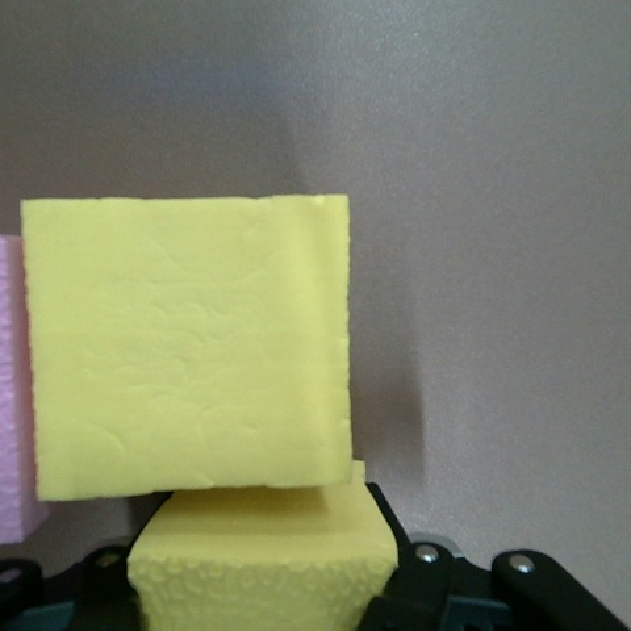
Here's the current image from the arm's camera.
Is the gap between the fingertips and the yellow block at (235, 559) smaller than 20cm? True or false? true
